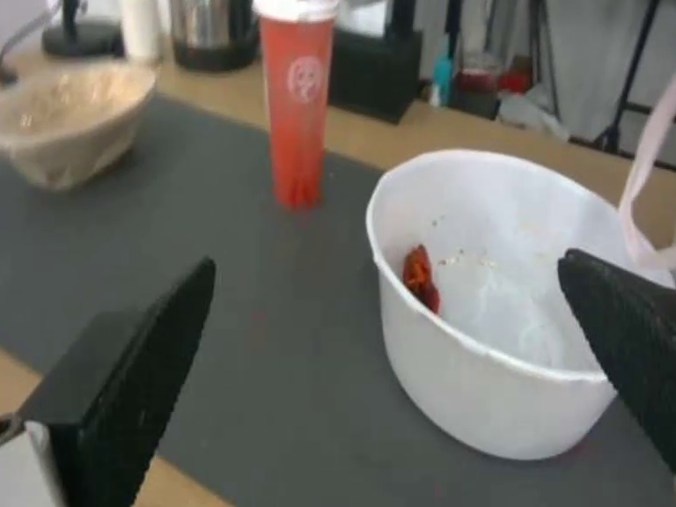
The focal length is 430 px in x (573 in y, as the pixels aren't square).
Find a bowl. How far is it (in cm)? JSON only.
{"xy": [500, 368], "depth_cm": 26.3}
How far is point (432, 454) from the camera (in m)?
0.314
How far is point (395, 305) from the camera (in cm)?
31.1
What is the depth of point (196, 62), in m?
0.796
